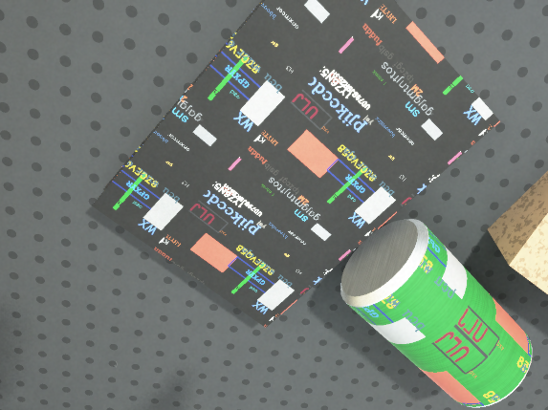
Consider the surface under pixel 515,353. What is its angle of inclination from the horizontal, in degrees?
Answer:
49
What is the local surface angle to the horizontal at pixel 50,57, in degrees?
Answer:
0
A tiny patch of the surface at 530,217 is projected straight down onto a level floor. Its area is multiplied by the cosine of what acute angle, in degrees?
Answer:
90
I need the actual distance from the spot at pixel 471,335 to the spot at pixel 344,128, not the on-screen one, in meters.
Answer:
0.141
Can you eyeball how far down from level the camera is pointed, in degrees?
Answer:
64
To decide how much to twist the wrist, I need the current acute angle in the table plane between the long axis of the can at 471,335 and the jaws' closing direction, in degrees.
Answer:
49
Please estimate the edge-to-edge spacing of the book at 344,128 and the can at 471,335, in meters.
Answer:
0.007
